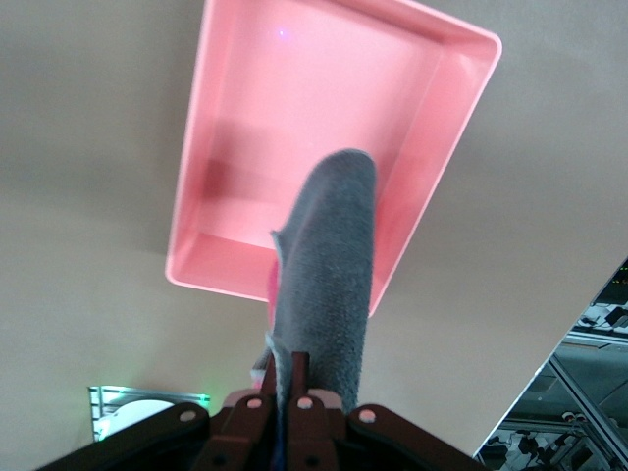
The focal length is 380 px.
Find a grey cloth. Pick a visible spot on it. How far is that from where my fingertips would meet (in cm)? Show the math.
Where the fingertips would meet: at (291, 375), depth ≈ 16.4 cm
Grey cloth: at (324, 244), depth ≈ 18.6 cm
Forward = object depth - fingertip depth = 18.6 - 16.4 = 2.2 cm
Right of the fingertips ≈ 1.5 cm
Down from the fingertips ≈ -5.6 cm
Total distance = √(forward² + right² + down²) = √(2.2² + 1.5² + (-5.6)²) = 6.2 cm
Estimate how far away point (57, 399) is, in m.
0.630
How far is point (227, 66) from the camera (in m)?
0.396
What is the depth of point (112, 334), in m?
0.568
